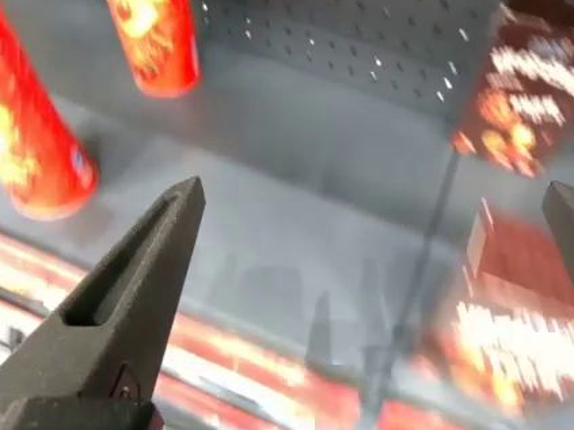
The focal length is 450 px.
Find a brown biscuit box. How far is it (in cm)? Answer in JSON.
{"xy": [557, 53], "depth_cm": 35.3}
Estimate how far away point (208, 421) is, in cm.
30.9
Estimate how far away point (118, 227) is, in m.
0.369
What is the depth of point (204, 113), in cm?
45.6
